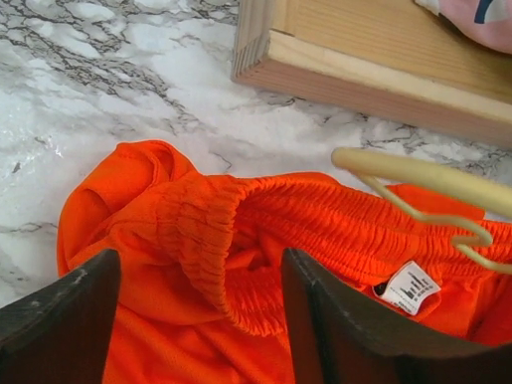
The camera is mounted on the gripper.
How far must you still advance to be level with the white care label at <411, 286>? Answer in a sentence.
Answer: The approach depth from the fingertips to the white care label at <411, 286> is about 49 mm.
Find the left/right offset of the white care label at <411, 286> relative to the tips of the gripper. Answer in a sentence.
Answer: To line the gripper up with the white care label at <411, 286>, it needs to move 124 mm to the right.
